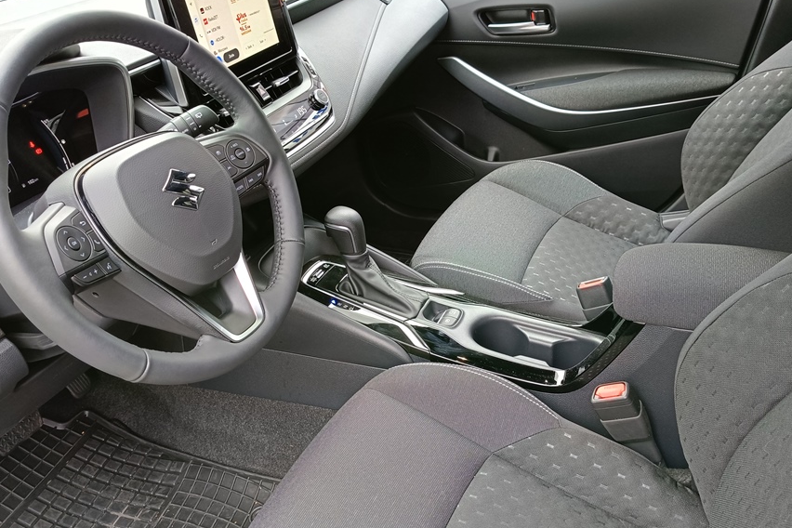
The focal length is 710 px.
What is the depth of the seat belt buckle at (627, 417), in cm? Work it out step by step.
Edge pixels: (614, 381), (657, 464)
True span ≈ 11.9 cm
Apparent span = sqrt((657 - 614)^2 + (464 - 381)^2) = 93 px
Distance from the camera = focal length * true span / apparent span = 710 * 11.9 / 93 = 90.8 cm
